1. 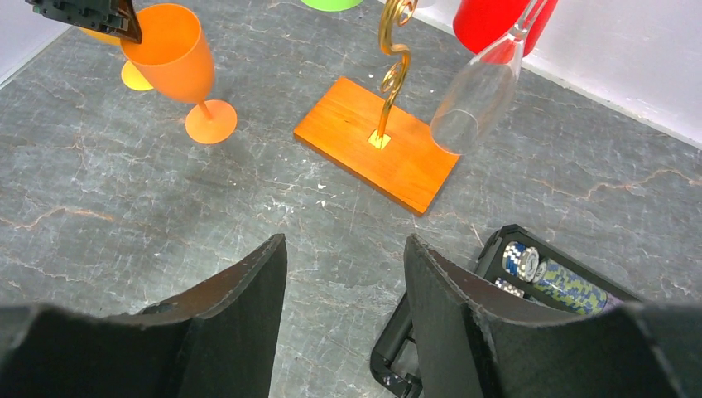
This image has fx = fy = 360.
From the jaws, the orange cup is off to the left as seen in the photo.
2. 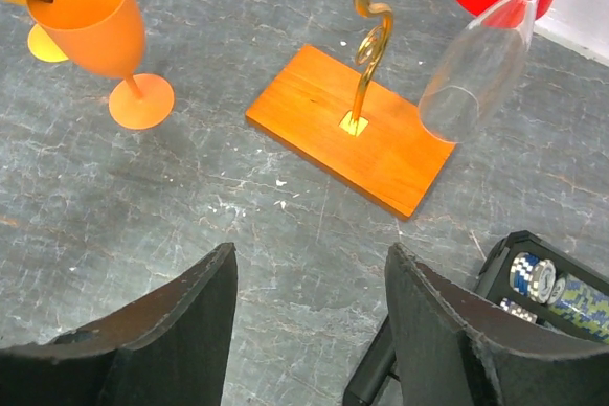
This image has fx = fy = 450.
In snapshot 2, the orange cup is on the left.
